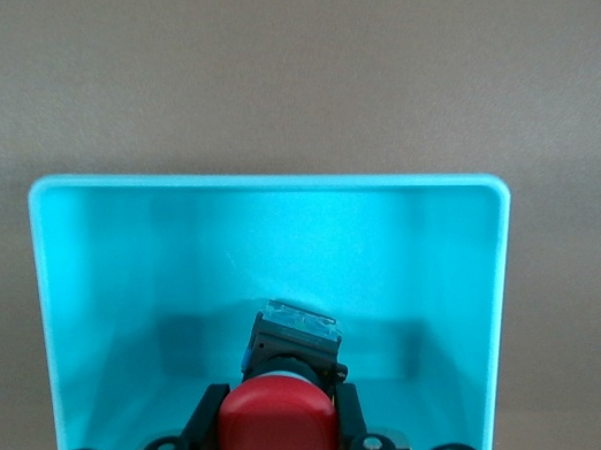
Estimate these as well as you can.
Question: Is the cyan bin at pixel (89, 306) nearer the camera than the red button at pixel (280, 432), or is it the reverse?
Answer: Looks like the red button.

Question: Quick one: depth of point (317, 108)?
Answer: I'd estimate 19.3 cm.

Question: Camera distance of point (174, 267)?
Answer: Its depth is about 20.5 cm.

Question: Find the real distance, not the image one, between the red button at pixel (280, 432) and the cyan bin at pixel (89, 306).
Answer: ~8.0 cm

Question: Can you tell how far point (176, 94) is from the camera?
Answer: Depth: 19.5 cm.

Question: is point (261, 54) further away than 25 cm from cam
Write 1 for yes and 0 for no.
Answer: 0

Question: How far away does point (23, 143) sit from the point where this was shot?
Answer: About 20.1 cm.

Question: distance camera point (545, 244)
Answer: I'd say 19.8 cm.

